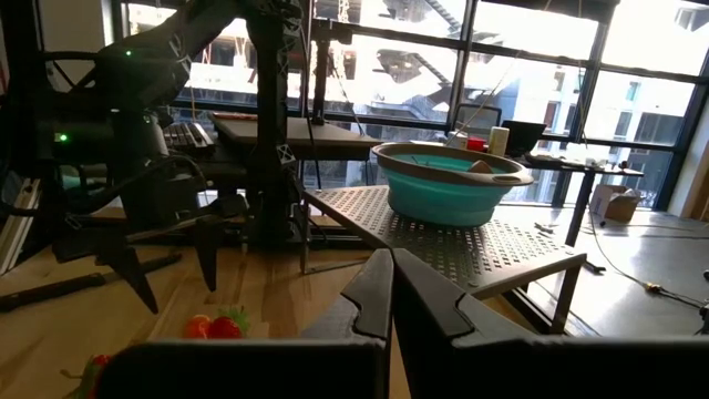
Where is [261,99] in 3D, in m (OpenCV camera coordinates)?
(-0.163, -0.162, 0.583)

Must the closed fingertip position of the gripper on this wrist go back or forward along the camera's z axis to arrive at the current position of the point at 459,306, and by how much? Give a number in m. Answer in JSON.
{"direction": "back", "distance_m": 0.041}

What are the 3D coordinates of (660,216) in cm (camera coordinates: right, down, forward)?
(373.8, 22.9, 443.7)

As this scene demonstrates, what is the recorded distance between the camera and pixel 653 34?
357.1 centimetres

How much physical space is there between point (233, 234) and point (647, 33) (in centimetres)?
458.9

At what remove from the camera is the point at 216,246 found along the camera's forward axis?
40.6cm

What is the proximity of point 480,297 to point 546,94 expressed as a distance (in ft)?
12.67

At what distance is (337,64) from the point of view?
10.670 ft

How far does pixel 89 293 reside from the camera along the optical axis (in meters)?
0.47

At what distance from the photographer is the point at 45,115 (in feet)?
0.98

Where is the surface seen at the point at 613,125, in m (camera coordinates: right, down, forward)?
(2.653, -0.767, 3.750)

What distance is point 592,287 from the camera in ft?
8.18

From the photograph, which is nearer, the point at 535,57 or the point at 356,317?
the point at 356,317

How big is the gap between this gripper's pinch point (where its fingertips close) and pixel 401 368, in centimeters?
33.9

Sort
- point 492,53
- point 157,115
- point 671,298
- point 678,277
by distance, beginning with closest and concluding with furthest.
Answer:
point 157,115, point 671,298, point 678,277, point 492,53

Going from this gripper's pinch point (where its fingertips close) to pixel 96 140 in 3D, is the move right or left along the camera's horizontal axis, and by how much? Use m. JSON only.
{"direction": "left", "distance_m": 0.261}

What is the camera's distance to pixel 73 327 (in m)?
0.40

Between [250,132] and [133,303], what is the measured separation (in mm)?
617

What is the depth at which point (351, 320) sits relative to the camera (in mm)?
63

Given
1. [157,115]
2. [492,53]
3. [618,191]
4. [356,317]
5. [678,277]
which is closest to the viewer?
[356,317]

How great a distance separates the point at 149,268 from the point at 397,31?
10.591 ft

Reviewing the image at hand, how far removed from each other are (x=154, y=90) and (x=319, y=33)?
43.44 inches

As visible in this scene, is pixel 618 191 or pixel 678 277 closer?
pixel 678 277

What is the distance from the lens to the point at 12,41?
0.49m

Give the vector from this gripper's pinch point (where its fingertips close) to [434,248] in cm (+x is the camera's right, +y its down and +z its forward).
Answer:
(6.7, 3.5, 27.3)

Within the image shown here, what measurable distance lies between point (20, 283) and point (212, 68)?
2883 mm

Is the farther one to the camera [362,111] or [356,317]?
[362,111]
